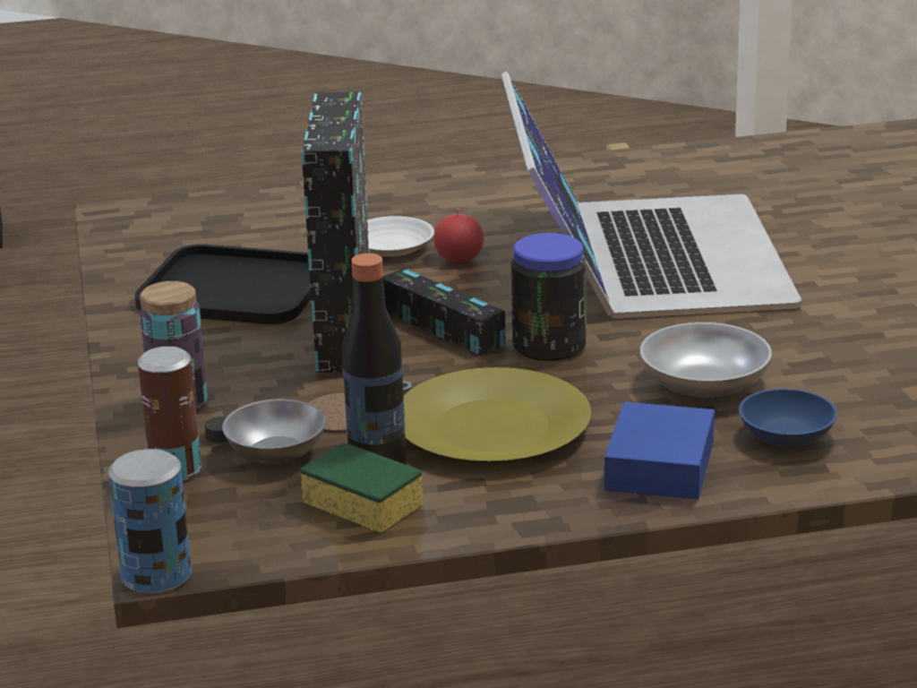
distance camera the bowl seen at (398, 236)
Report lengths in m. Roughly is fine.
2.6
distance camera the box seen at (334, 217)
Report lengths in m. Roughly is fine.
2.2
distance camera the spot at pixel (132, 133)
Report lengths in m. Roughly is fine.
5.5
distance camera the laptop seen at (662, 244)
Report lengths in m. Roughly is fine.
2.6
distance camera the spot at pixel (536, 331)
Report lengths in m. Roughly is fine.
2.3
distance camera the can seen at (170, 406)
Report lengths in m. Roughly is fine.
2.0
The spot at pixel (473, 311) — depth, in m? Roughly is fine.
2.3
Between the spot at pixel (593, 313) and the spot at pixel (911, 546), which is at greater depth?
spot at pixel (911, 546)
